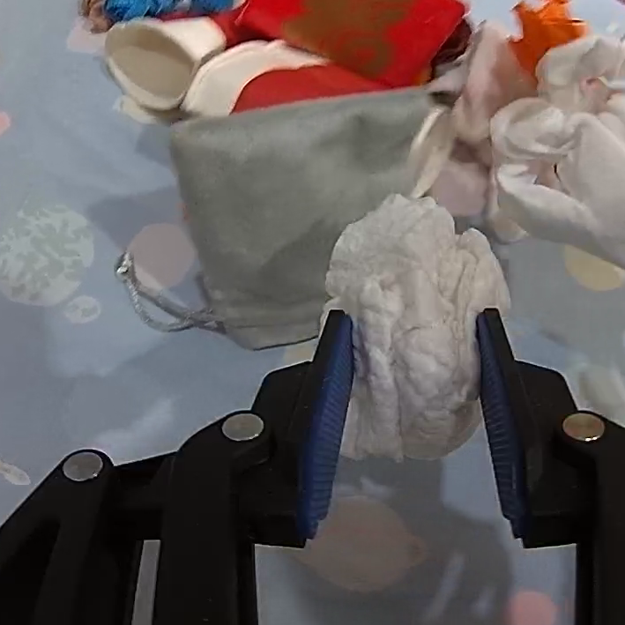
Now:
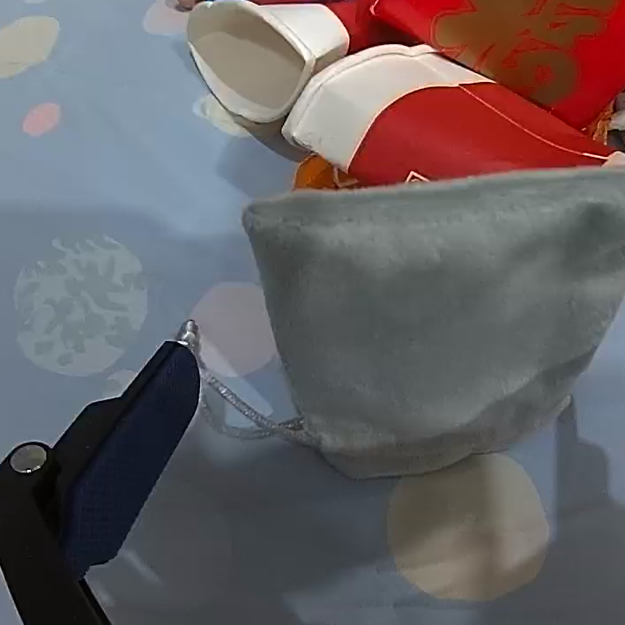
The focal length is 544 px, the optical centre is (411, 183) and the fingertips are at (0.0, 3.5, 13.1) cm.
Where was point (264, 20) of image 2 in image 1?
[162, 34]
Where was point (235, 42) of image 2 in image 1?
[142, 53]
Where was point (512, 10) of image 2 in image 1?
[337, 9]
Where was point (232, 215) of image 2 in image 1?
[150, 178]
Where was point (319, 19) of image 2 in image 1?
[203, 29]
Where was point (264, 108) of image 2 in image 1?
[166, 99]
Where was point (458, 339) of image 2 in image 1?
[295, 208]
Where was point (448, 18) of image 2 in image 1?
[293, 20]
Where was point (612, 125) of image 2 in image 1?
[430, 89]
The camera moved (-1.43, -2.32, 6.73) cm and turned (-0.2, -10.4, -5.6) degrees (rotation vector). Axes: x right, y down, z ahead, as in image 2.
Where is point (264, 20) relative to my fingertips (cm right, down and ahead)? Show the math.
Match in image 1: (162, 34)
Lens distortion: too large to triangulate
Depth: about 15.3 cm
Right of the camera: about -4.4 cm
Down from the camera: about -4.8 cm
From the fingertips = (right, down, depth) - fingertips = (-4.4, -4.8, 15.3) - (0.0, 3.5, 13.1) = (-4.4, -8.3, 2.2) cm
Between the fingers? no
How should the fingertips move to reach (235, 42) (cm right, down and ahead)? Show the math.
Match in image 1: (142, 53)
Lens distortion: too large to triangulate
Depth: about 18.3 cm
Right of the camera: about -6.3 cm
Down from the camera: about -5.0 cm
From the fingertips = (right, down, depth) - fingertips = (-6.3, -5.0, 18.3) - (0.0, 3.5, 13.1) = (-6.3, -8.5, 5.2) cm
Between the fingers? no
